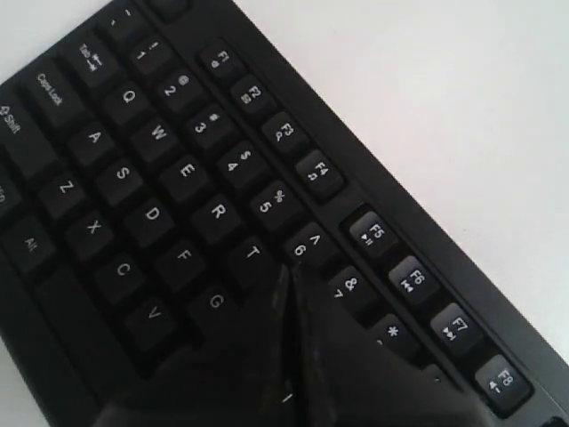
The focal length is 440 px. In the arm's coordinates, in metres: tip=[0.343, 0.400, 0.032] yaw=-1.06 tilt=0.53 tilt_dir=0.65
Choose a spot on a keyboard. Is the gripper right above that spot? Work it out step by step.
Keyboard: at (174, 165)
Where the gripper would land: (293, 310)
Offset right in the picture ~ -0.043 m
Offset up in the picture ~ 0.050 m
Picture right, in the arm's axes = (cos(yaw), sin(yaw)) = (cos(-1.06), sin(-1.06)) = (0.489, -0.872)
Picture up, in the arm's axes = (-sin(yaw), cos(yaw)) = (0.872, 0.489)
Move = offset right * picture right + offset up * picture up = -0.043 * (0.489, -0.872) + 0.050 * (0.872, 0.489) = (0.023, 0.062) m
Target = tip + move = (0.343, 0.400) + (0.023, 0.062) = (0.366, 0.462) m
Length of the move = sqrt(0.023**2 + 0.062**2) = 0.066 m
Lined up (within 0.02 m)? 0.066 >= 0.02, so no
